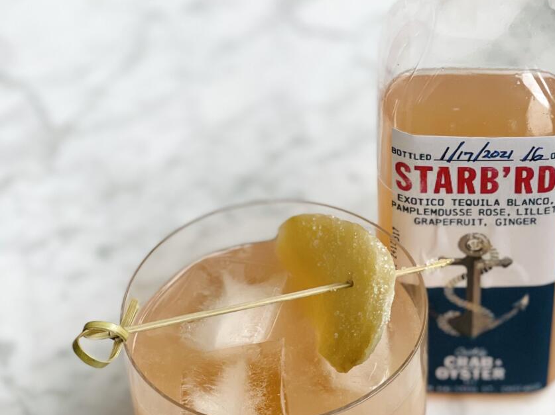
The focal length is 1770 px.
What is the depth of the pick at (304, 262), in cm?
50.9
